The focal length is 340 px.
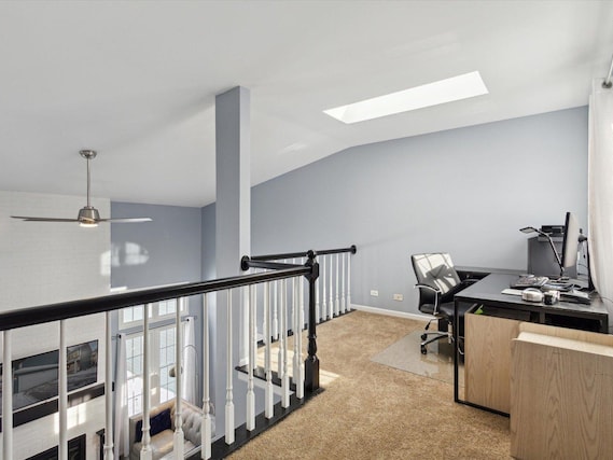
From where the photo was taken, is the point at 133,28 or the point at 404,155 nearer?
the point at 133,28

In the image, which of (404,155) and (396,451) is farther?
(404,155)

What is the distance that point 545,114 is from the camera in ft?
12.2

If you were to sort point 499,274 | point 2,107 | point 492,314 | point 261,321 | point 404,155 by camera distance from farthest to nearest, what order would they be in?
point 261,321, point 404,155, point 499,274, point 2,107, point 492,314

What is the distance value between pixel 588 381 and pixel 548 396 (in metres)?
0.20

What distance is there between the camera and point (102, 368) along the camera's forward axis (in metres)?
5.77

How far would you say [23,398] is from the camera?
498 cm

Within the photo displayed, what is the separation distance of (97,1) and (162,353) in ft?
21.3

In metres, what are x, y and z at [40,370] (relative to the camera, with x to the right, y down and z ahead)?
(-3.89, 2.05, 5.11)

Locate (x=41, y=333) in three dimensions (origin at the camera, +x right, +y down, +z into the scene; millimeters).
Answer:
(-3918, 1532, 5175)

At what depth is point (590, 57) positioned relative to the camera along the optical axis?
2584mm

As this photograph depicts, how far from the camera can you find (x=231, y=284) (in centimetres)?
184

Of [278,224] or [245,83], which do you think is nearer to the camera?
[245,83]

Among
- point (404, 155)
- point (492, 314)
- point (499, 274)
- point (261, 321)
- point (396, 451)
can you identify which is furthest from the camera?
point (261, 321)

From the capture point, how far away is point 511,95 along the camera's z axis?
10.9 ft

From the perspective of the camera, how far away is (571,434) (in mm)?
1618

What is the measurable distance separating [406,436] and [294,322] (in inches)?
39.0

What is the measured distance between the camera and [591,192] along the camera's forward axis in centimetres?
225

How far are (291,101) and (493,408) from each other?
10.3 ft

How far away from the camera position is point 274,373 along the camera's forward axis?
2.84m

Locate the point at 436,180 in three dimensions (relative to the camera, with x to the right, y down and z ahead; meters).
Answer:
(1.74, -0.66, 4.46)

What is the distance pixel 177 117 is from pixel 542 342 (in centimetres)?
354

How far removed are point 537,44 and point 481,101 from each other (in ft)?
3.43
